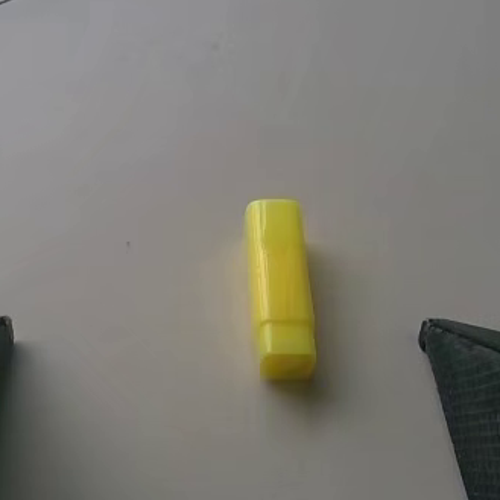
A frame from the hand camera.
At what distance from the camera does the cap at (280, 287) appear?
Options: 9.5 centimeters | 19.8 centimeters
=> 9.5 centimeters
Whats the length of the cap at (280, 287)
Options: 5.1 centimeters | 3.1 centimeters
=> 3.1 centimeters
